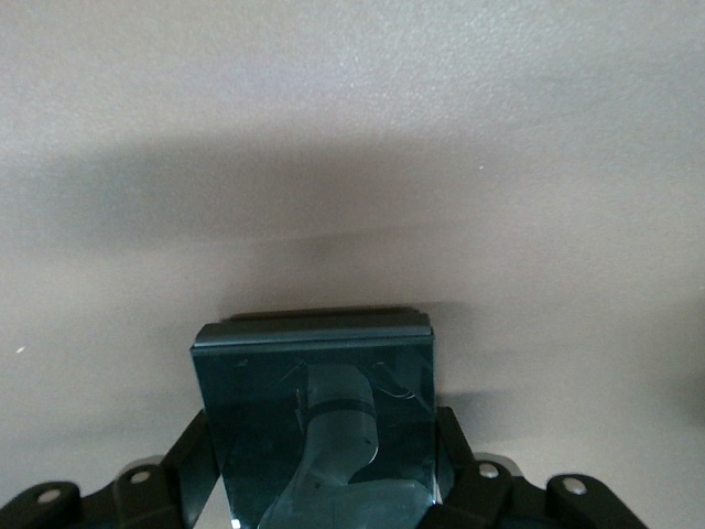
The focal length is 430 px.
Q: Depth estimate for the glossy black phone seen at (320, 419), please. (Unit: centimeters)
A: 12.7 cm.
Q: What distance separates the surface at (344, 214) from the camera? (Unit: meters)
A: 0.129 m.
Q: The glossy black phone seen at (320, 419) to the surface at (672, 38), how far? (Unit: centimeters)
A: 14.4 cm.
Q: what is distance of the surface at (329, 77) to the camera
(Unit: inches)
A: 4.6 in.
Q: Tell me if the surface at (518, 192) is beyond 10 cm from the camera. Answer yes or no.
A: Yes.
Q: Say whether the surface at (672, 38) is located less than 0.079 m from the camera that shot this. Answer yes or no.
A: No.
